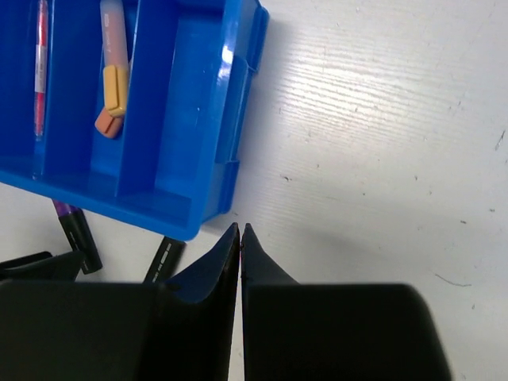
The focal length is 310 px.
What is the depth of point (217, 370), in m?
0.08
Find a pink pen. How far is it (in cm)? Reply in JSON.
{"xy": [41, 49], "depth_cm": 32.8}
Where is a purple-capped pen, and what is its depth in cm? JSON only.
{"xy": [71, 216], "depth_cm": 34.8}
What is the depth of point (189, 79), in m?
0.29
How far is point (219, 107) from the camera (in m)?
0.21
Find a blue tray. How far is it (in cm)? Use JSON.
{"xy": [163, 178], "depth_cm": 31.8}
